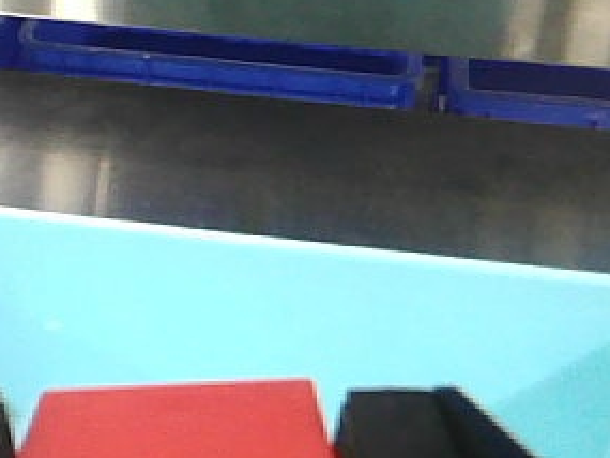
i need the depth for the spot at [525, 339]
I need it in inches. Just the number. 14.7
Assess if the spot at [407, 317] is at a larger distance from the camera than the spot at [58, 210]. Nope
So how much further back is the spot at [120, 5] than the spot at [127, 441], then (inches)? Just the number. 17.8
